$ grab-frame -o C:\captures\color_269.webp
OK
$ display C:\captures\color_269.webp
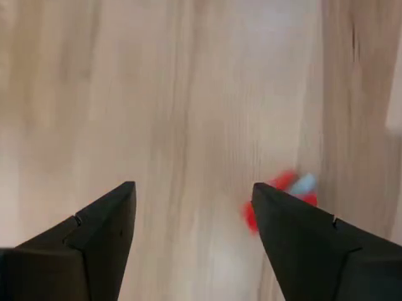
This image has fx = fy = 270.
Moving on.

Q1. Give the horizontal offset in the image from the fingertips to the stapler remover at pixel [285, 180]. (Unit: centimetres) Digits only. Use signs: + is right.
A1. +5.8

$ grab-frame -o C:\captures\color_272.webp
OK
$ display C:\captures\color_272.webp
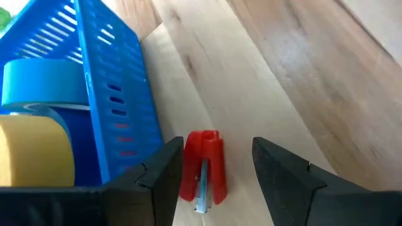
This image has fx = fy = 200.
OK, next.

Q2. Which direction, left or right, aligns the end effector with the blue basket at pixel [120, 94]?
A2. left

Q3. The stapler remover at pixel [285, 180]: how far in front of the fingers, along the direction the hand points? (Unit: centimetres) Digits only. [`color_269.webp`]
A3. 5.1

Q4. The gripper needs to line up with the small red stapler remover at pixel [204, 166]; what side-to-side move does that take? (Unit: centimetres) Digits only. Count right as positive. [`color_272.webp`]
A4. -0.9

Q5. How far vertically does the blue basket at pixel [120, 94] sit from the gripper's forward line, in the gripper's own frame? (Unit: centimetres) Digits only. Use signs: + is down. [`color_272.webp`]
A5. -2.9

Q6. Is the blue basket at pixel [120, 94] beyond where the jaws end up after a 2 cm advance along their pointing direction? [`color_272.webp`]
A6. no

